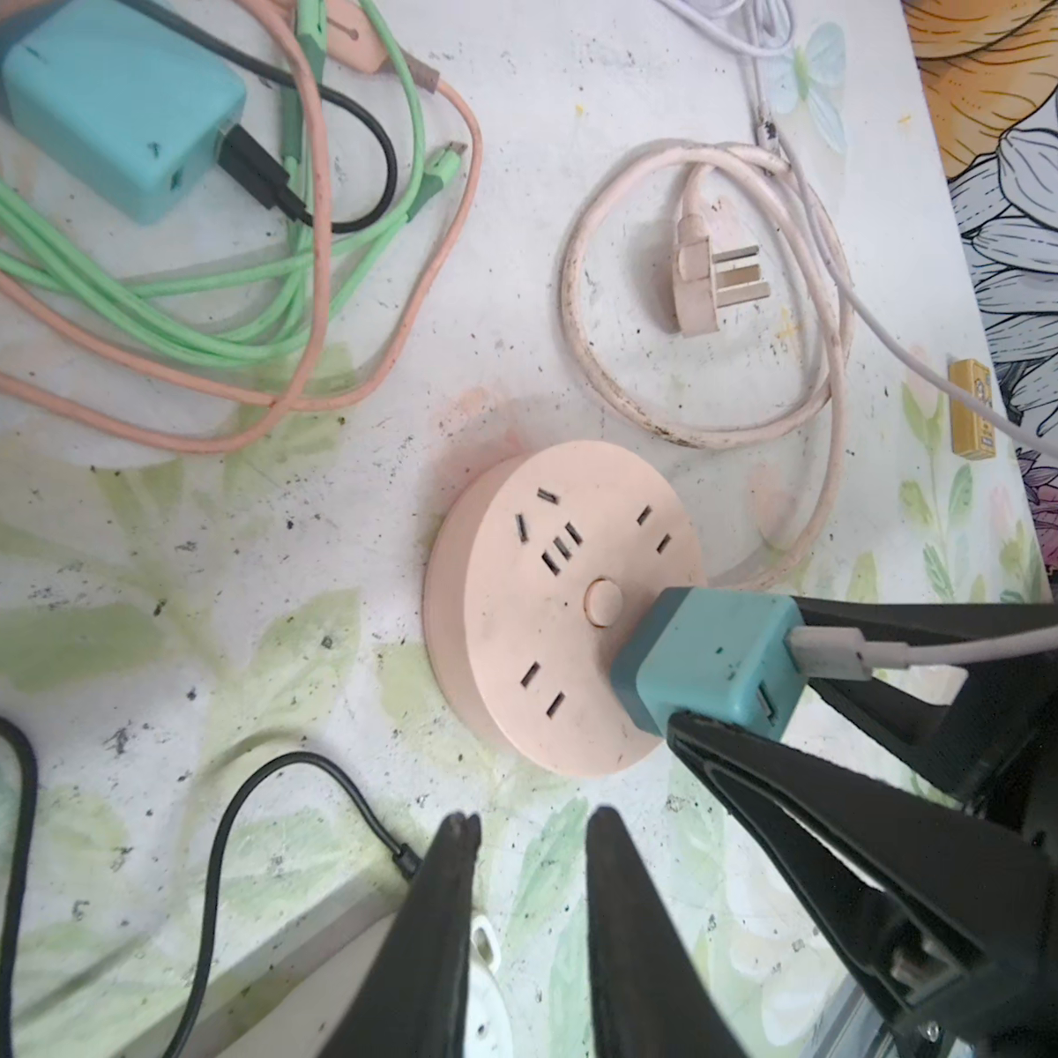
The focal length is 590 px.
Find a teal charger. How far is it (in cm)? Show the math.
Pixel: (704, 659)
Edges: (615, 660), (795, 666)
Size in the image = √((795 − 615)² + (666 − 660)²) = 180 px
Physical size ≈ 5.1 cm
Depth = focal length × physical size / size in the image = 590 × 5.1 / 180 = 16.7 cm
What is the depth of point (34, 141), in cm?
14.4
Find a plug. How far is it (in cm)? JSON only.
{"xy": [710, 288], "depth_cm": 23.5}
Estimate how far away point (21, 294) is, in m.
0.141
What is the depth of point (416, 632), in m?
0.188
